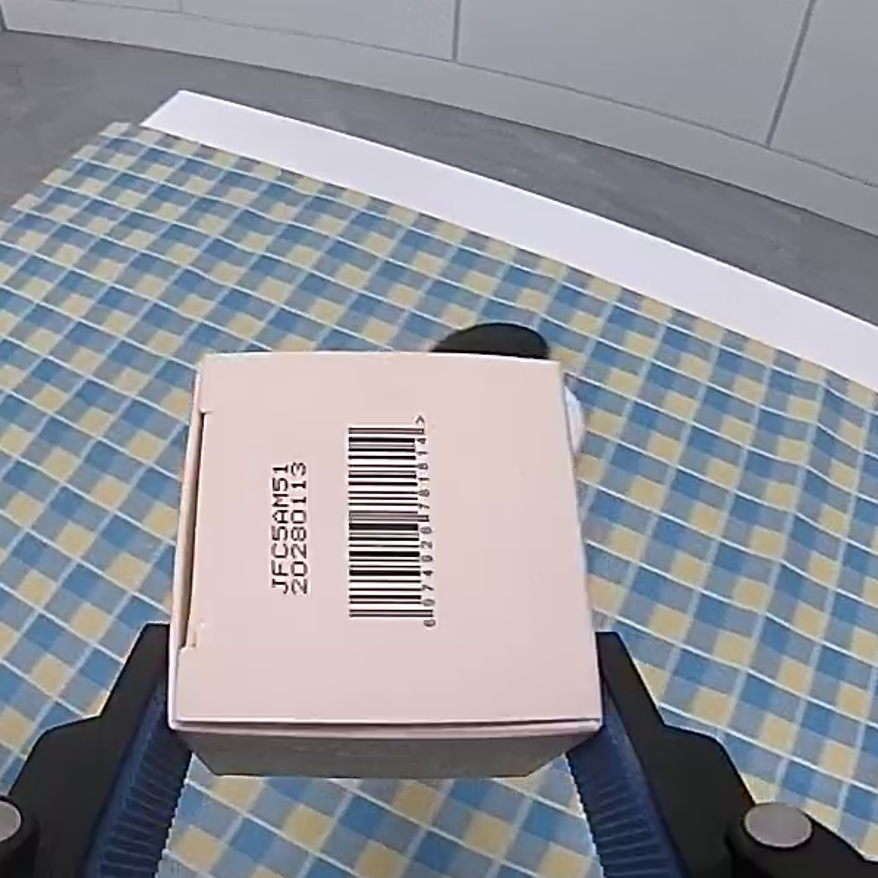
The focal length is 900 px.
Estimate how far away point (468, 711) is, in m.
0.097
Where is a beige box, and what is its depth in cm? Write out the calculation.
Pixel: (377, 595)
Endpoints: (177, 561), (584, 568)
Span in pixels = sqrt((584 - 177)^2 + (568 - 561)^2) = 407 px
Real span: about 5.0 cm
Distance = focal length * real span / span in pixels = 900 * 5.0 / 407 = 11.1 cm
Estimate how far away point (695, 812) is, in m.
0.081
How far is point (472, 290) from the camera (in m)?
0.452
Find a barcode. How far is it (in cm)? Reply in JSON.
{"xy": [384, 456], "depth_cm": 11.2}
